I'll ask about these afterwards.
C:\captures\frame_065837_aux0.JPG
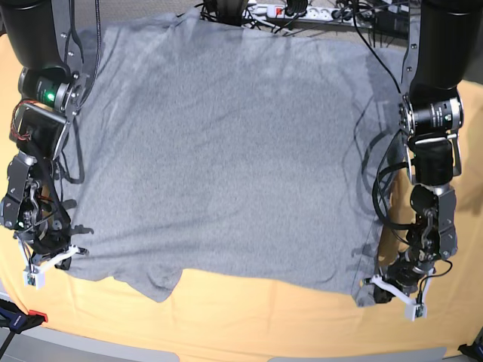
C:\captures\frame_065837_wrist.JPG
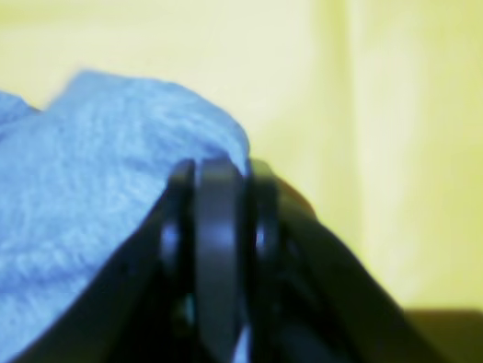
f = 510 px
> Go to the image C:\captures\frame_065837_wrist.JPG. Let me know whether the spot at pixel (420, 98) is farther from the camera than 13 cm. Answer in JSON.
{"result": true}
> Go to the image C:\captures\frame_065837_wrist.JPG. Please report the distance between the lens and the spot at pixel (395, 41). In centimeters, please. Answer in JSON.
{"result_cm": 20.9}
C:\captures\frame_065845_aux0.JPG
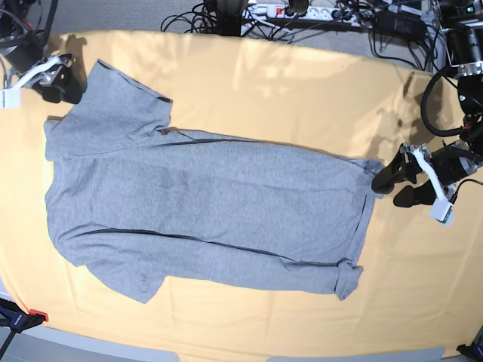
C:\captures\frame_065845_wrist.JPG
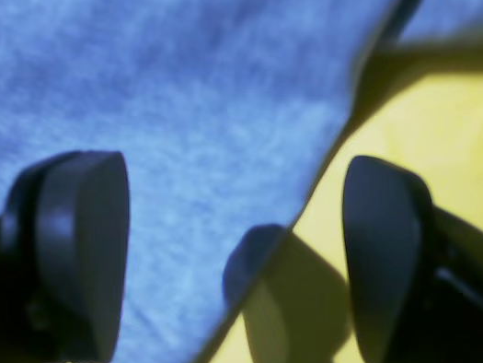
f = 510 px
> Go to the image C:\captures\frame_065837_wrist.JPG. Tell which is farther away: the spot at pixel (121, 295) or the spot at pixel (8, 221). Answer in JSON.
{"result": "spot at pixel (8, 221)"}
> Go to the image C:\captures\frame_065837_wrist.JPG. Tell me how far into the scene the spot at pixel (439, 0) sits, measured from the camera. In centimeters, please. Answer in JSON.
{"result_cm": 21.4}
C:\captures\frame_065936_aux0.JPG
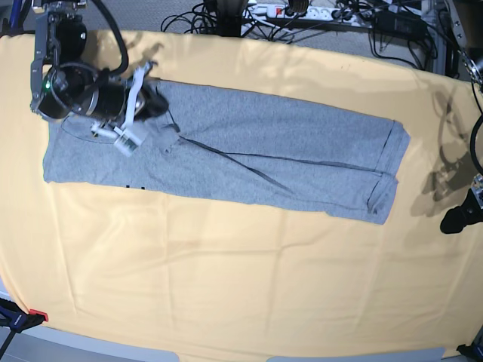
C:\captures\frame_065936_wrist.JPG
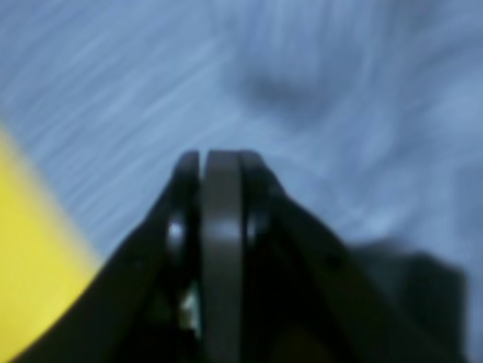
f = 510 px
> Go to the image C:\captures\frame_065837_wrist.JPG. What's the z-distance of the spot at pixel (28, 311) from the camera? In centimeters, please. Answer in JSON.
{"result_cm": 15.9}
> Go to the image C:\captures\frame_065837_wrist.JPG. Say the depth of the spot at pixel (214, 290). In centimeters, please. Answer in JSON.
{"result_cm": 9.4}
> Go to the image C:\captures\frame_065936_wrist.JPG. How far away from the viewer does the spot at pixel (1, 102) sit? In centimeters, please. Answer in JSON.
{"result_cm": 15.3}
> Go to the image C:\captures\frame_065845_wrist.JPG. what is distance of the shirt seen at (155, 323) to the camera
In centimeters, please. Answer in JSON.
{"result_cm": 17.3}
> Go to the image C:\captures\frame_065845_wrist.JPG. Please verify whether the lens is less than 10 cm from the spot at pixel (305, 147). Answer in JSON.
{"result": false}
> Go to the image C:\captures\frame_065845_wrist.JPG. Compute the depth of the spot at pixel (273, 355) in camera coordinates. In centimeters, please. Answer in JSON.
{"result_cm": 15.8}
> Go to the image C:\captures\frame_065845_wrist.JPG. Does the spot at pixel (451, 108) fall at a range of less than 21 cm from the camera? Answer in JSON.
{"result": true}
